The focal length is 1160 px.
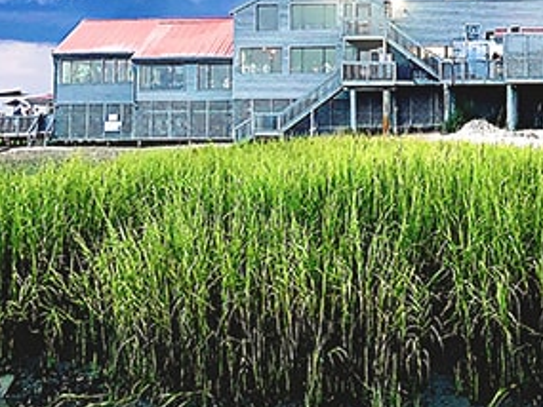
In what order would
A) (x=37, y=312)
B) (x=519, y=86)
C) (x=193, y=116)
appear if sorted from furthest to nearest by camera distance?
(x=193, y=116), (x=519, y=86), (x=37, y=312)

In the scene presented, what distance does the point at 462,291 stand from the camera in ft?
30.0

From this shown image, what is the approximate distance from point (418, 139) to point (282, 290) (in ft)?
38.3

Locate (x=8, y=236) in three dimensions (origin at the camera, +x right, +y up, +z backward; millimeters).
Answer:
(-2714, -335, -12217)

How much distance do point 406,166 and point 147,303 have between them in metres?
4.21

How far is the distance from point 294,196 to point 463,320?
288cm

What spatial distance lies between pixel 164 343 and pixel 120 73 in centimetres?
4388

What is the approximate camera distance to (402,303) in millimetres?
8956

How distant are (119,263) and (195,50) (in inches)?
1652

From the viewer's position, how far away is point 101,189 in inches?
538

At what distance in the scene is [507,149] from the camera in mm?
14885

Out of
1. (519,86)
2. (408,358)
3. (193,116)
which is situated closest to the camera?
(408,358)

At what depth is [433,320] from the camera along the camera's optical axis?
9273 millimetres

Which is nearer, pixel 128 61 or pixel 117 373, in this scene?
pixel 117 373

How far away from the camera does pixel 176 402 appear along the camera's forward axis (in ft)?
31.5

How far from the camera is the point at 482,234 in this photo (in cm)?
963

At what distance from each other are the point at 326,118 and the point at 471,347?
37.4 metres

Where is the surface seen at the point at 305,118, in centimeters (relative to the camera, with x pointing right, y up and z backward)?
(137, 337, -4602)

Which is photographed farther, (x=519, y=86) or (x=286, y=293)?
(x=519, y=86)

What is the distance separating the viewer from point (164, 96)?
5148 centimetres

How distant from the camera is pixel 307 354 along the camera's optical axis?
922cm

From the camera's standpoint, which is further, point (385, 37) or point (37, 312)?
point (385, 37)

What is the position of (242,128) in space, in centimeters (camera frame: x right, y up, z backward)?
(-119, 315, -4853)
